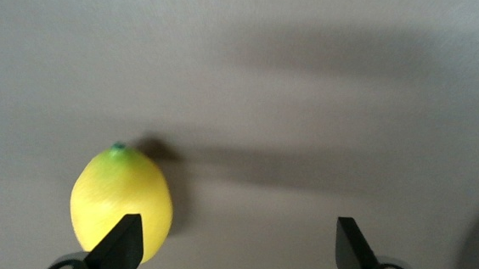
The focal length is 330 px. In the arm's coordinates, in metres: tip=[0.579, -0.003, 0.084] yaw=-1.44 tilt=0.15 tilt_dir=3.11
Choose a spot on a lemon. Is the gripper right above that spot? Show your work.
Lemon: pixel (121, 182)
Going straight down, the gripper lands at: (250, 161)
Offset right in the picture ≈ -0.082 m
Offset up in the picture ≈ 0.004 m
Picture right, in the arm's axes = (cos(yaw), sin(yaw)) = (cos(-1.44), sin(-1.44)) = (0.130, -0.991)
Picture up, in the arm's axes = (-sin(yaw), cos(yaw)) = (0.991, 0.130)
Move = offset right × picture right + offset up × picture up = -0.082 × (0.130, -0.991) + 0.004 × (0.991, 0.130) = (-0.007, 0.082) m
New position = tip + move = (0.579, -0.003) + (-0.007, 0.082) = (0.572, 0.079) m
Distance to move = √((-0.007)² + 0.082²) = 0.082 m
Lined up (within 0.02 m)? 0.082 ≥ 0.02, so no
